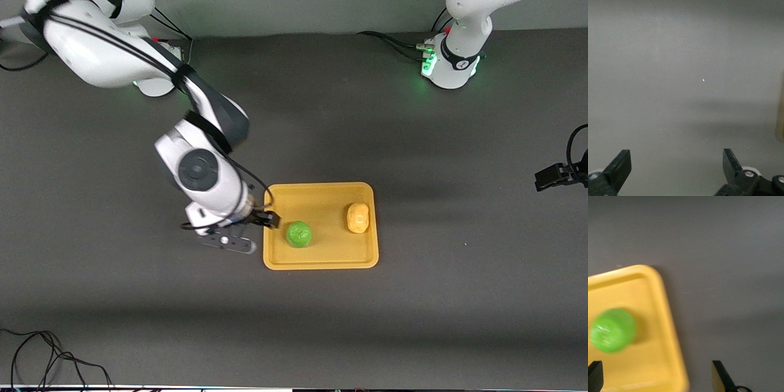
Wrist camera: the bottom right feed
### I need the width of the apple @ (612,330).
79 mm

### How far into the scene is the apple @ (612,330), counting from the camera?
278 mm

